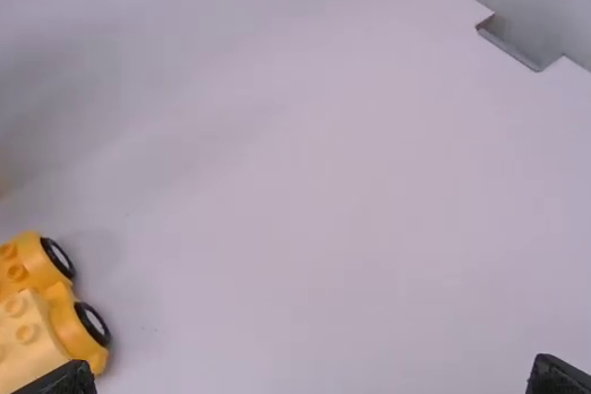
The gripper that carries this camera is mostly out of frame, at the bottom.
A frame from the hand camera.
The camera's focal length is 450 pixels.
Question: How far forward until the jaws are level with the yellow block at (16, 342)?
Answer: Approx. 8.6cm

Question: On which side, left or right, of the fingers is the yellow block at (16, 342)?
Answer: Left

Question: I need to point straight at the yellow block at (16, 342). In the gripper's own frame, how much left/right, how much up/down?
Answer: Left 13.6cm / down 6.6cm

